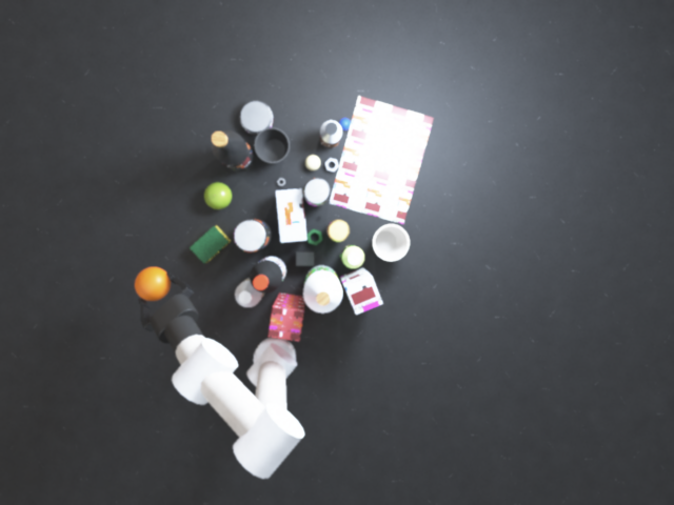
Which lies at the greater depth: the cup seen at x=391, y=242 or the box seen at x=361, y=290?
cup
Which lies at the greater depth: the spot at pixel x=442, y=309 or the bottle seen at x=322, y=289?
spot at pixel x=442, y=309
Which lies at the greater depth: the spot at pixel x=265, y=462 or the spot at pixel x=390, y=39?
spot at pixel x=390, y=39
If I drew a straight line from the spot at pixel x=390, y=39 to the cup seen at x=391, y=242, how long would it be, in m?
0.54
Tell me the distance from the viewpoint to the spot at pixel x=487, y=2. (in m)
1.33
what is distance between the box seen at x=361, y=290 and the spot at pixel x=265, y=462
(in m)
0.45
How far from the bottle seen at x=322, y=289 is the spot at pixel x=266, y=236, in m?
0.24
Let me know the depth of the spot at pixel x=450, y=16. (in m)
1.33
